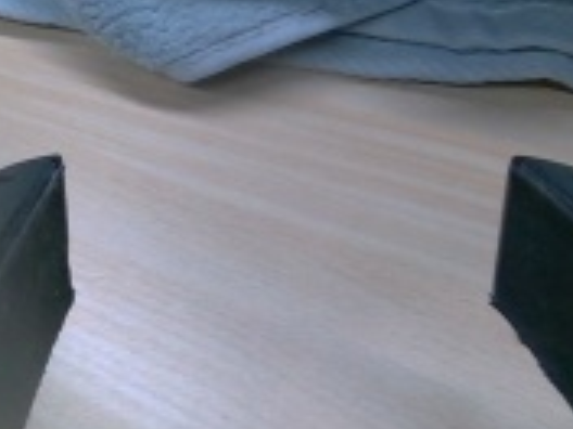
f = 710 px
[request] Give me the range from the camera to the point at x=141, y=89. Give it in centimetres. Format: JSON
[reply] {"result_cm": 18.6}
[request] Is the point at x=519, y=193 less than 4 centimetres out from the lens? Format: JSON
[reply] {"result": false}
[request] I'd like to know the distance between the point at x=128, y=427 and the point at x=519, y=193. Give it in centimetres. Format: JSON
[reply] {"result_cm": 8.6}
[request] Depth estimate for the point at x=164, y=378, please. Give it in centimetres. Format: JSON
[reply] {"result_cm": 14.2}
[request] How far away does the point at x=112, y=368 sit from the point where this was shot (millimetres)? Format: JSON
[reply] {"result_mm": 143}
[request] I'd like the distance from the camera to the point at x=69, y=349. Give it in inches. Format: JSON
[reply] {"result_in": 5.7}
